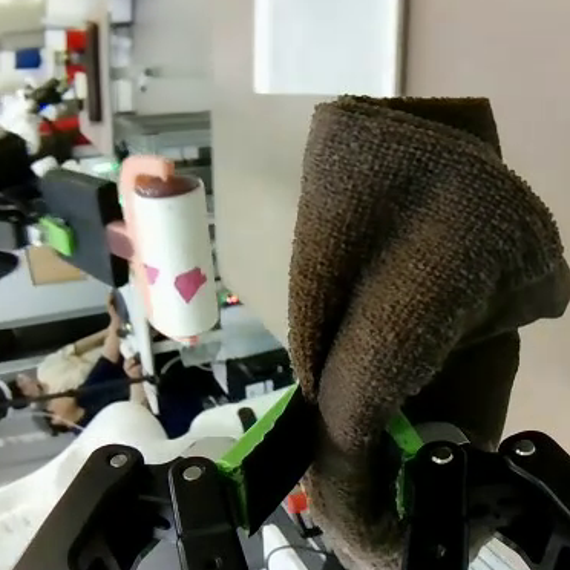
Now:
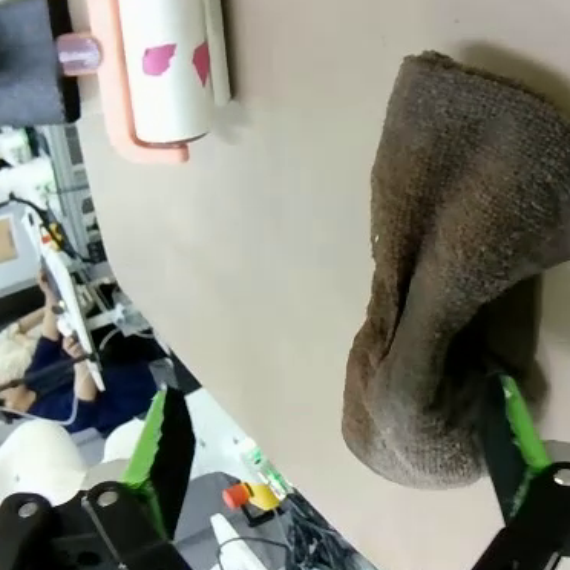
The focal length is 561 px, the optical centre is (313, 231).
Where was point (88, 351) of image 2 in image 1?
[148, 373]
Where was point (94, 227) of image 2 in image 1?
hidden
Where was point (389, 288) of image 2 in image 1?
moved
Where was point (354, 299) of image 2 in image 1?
hidden
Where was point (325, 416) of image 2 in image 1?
hidden
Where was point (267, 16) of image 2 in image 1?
[442, 33]
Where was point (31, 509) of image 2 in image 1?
on the gripper
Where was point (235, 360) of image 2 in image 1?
hidden
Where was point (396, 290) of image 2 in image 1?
moved
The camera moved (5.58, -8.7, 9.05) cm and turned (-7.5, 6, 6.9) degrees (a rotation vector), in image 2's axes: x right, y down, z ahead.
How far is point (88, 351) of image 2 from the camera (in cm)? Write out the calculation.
Match in image 1: (148, 373)
Lens distortion: too large to triangulate
Estimated depth ≈ 214.7 cm
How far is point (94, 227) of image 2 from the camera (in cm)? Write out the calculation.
Match in image 1: hidden, so can't triangulate
Estimated depth ≈ 203.0 cm
